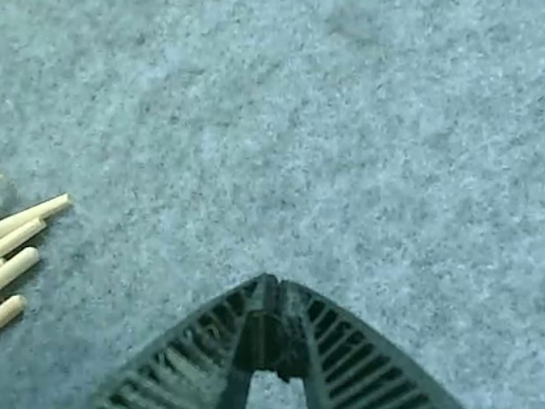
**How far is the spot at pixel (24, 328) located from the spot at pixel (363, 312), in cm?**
10.6 centimetres

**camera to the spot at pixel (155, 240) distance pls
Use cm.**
18.8 centimetres

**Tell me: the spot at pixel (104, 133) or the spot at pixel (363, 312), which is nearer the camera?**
The spot at pixel (363, 312)

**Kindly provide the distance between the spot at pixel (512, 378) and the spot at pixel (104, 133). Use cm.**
14.9 centimetres

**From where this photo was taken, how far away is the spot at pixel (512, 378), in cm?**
14.4 centimetres

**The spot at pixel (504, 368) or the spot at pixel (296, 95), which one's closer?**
The spot at pixel (504, 368)

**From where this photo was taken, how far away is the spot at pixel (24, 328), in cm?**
19.2 centimetres

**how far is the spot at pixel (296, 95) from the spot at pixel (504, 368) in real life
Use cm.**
10.1 centimetres

